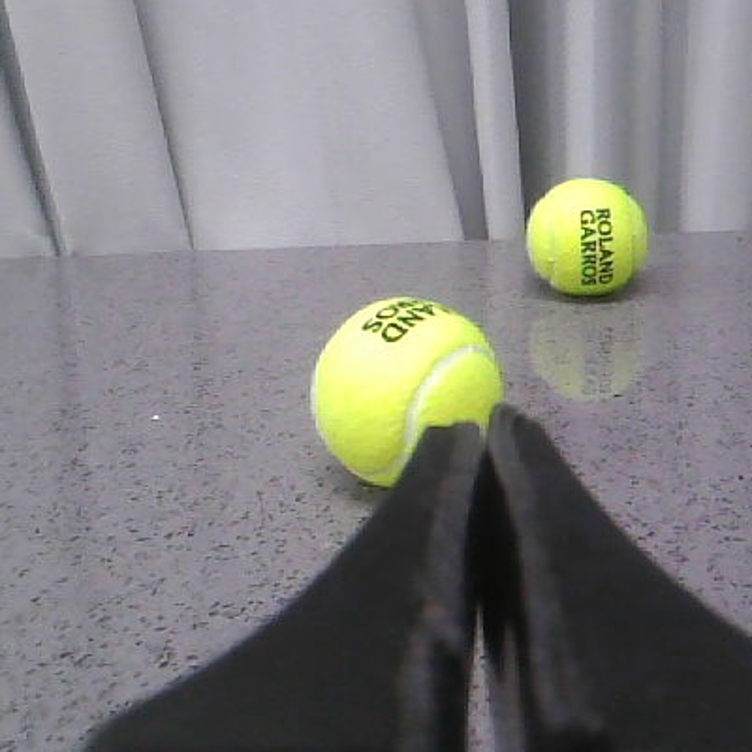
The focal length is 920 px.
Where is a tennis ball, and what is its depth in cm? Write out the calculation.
Location: (407, 367)
Edges: (319, 431), (481, 331)
Size in the image = √((481 − 319)² + (431 − 331)²) = 190 px
Actual size ≈ 6.6 cm
Distance from the camera = focal length × actual size ÷ size in the image = 920 × 6.6 ÷ 190 = 32.0 cm
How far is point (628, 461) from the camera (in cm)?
34.8
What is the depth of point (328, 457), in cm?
36.5
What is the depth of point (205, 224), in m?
0.676
